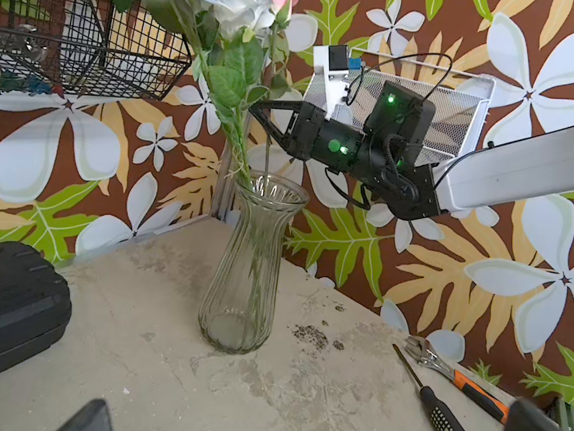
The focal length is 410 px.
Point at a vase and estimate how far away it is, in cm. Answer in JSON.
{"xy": [243, 292], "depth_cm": 52.8}
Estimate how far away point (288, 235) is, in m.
0.900
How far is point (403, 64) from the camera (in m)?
0.723
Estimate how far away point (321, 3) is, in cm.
78.4
